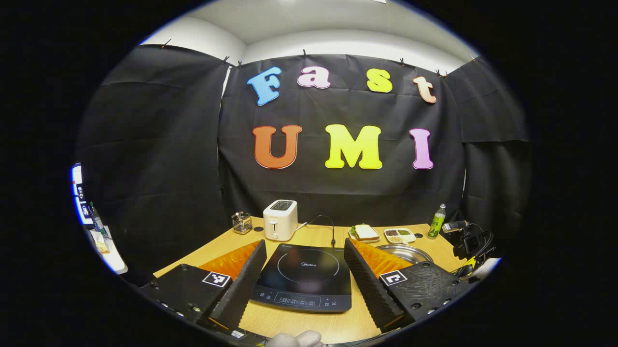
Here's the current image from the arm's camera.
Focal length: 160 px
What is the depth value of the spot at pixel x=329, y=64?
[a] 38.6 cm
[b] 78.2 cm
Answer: [b]
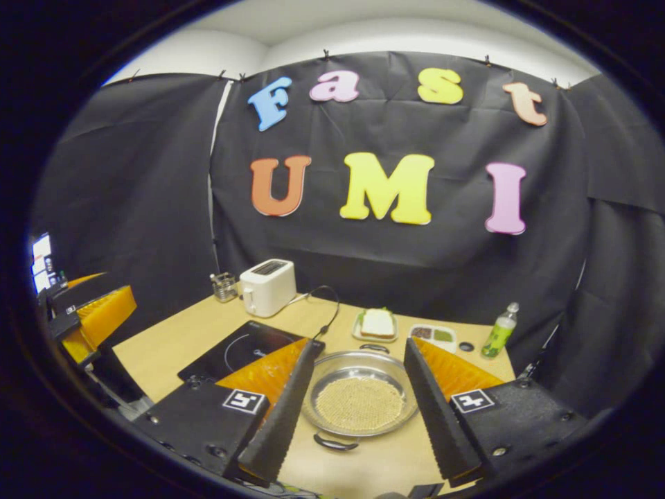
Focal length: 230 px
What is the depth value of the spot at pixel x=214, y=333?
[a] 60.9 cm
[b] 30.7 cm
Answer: [a]
